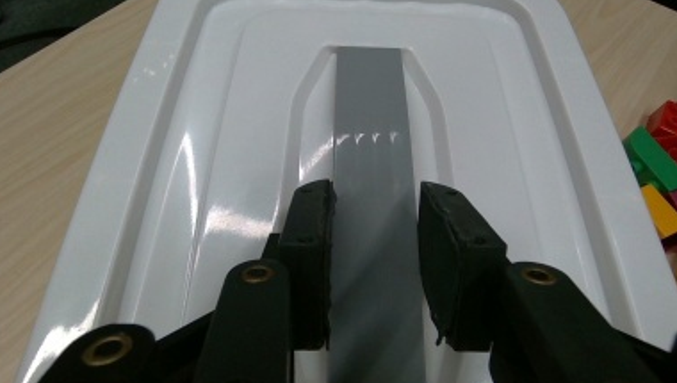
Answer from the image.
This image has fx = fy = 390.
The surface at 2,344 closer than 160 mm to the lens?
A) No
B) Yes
A

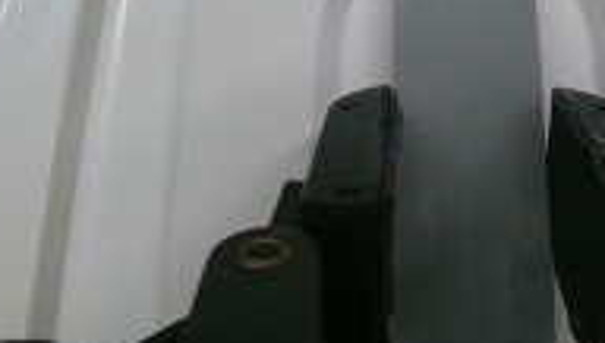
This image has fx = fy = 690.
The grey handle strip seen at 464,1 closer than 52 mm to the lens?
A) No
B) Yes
A

